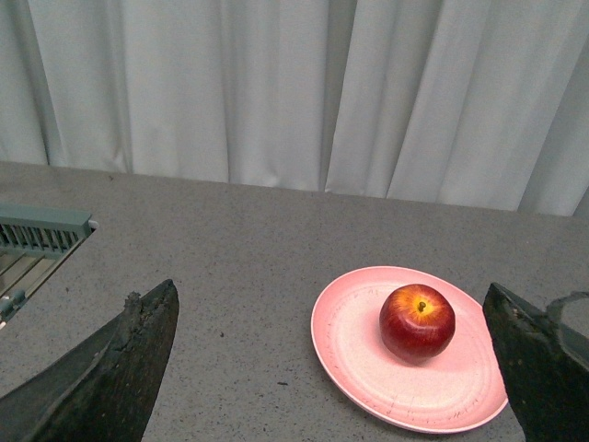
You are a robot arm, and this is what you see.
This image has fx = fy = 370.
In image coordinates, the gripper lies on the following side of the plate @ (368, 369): left.
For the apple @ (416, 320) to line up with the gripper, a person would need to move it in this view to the left.
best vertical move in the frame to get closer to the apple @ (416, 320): down
